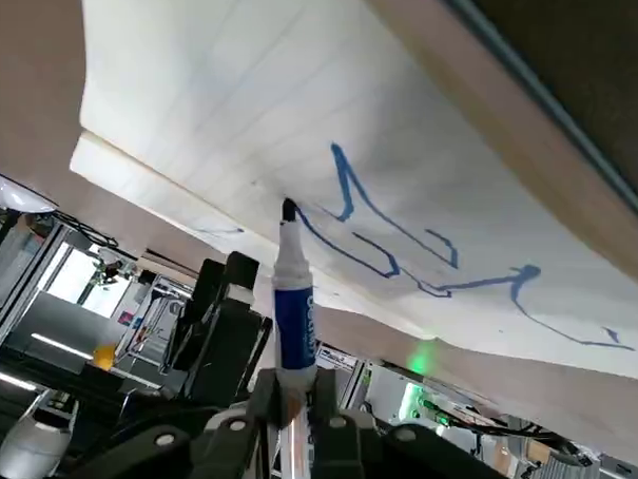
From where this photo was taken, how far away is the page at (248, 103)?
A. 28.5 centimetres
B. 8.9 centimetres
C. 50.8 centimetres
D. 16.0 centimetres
B
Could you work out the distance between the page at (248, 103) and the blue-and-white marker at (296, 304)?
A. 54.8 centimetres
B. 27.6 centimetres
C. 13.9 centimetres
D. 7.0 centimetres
D
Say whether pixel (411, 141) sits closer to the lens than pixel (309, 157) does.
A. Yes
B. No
A
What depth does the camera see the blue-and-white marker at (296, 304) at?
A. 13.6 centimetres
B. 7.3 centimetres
A
